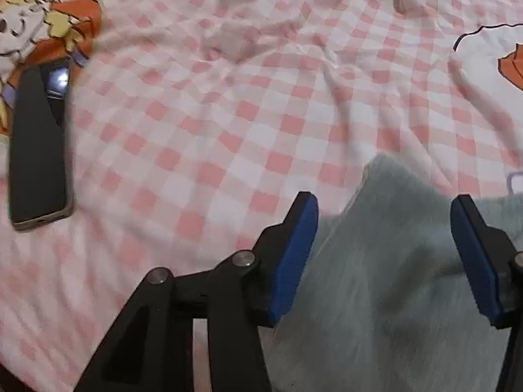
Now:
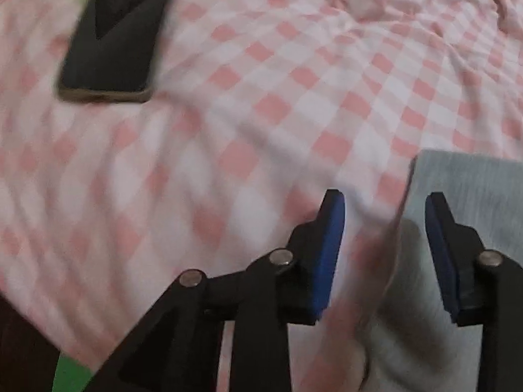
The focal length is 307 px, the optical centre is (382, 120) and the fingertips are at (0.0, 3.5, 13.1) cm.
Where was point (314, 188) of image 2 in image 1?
[184, 265]
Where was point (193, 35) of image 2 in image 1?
[87, 142]
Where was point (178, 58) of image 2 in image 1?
[81, 169]
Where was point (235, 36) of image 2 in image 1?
[116, 132]
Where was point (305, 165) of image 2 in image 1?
[172, 247]
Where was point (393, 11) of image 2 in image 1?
[267, 39]
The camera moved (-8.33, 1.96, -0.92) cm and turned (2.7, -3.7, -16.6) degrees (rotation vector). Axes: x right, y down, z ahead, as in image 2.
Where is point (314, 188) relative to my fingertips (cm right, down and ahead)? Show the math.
In image 1: (184, 265)
Lens distortion: too large to triangulate
Estimated depth: about 13.7 cm
Right of the camera = (x - centre x) * depth / focal length = (314 - 382) * 13.7 / 307 = -3.0 cm
Down from the camera = (y - centre y) * depth / focal length = (188 - 120) * 13.7 / 307 = 3.0 cm
From the fingertips = (right, down, depth) - fingertips = (-3.0, 3.0, 13.7) - (0.0, 3.5, 13.1) = (-3.0, -0.5, 0.6) cm
Would closing now pinch that exact spot? maybe
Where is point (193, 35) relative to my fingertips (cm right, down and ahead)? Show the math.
In image 1: (87, 142)
Lens distortion: too large to triangulate
Estimated depth: about 17.6 cm
Right of the camera: about -13.0 cm
Down from the camera: about -5.9 cm
From the fingertips = (right, down, depth) - fingertips = (-13.0, -5.9, 17.6) - (0.0, 3.5, 13.1) = (-13.0, -9.4, 4.5) cm
Would closing now pinch that exact spot? no
